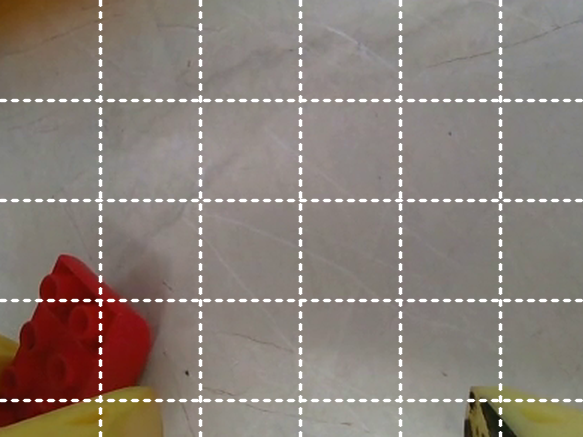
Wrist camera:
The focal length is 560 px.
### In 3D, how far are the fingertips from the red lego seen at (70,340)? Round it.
around 9 centimeters

